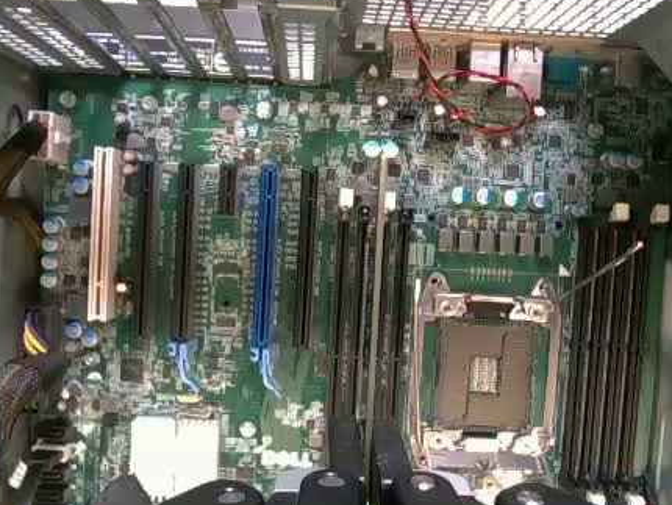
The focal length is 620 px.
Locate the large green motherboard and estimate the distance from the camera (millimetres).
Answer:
(203, 143), 309mm
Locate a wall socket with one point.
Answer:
There isn't a wall socket in this view.
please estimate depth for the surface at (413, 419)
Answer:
Around 318mm.
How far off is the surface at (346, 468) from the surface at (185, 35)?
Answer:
Somewhere around 188mm.
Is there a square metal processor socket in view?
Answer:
Yes
